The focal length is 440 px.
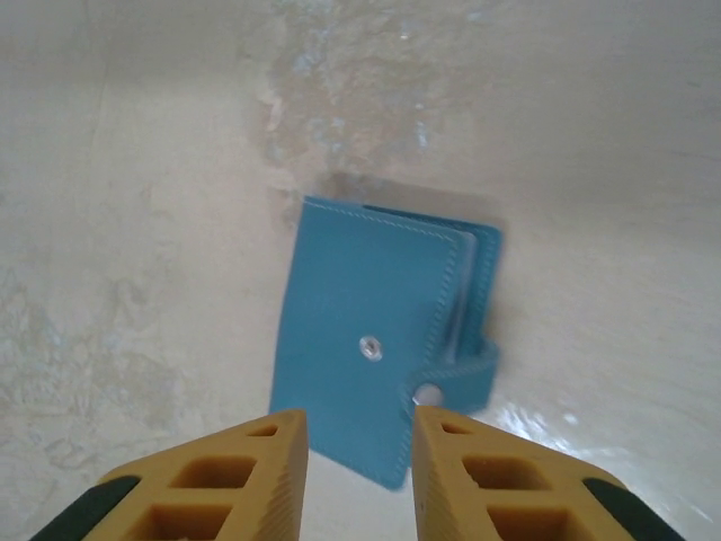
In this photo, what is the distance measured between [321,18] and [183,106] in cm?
8.4

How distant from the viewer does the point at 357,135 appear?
0.614 ft

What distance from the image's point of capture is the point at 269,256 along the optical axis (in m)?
0.21

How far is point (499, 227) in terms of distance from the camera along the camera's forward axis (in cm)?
16.8

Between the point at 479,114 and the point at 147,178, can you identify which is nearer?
the point at 479,114

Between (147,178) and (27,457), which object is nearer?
(147,178)

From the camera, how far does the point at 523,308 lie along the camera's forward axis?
167mm

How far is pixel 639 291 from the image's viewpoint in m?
0.15

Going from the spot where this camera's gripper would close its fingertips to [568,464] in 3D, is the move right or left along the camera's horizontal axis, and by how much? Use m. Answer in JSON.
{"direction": "right", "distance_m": 0.031}

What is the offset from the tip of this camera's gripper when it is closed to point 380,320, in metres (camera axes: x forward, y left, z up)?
(0.079, -0.008, 0.013)

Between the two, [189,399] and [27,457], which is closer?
[189,399]

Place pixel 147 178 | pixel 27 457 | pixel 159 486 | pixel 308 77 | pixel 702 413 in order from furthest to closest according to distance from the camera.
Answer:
pixel 27 457
pixel 147 178
pixel 308 77
pixel 702 413
pixel 159 486

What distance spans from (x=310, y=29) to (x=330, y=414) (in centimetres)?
16.4

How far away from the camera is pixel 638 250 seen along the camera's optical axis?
0.494 feet

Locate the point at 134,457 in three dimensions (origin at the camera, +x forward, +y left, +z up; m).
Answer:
(0.262, 0.133, -0.113)

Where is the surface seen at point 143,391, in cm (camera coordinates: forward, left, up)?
(25.3, 12.3, -7.1)

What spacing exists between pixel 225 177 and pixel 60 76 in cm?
13.5

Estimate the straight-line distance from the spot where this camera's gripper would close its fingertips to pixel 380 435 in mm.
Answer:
87

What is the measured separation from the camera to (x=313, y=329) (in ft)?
0.61

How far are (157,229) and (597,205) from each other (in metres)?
0.21

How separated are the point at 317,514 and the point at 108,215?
19.6 centimetres

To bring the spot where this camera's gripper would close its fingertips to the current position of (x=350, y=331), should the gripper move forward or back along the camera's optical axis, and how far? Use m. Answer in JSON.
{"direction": "forward", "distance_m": 0.084}

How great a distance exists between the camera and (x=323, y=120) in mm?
193

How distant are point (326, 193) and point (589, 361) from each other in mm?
124

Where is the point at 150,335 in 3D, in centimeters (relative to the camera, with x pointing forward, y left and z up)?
(24.7, 11.6, -3.8)

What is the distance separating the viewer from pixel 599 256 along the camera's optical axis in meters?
0.15

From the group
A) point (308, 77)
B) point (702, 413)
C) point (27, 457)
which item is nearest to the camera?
point (702, 413)
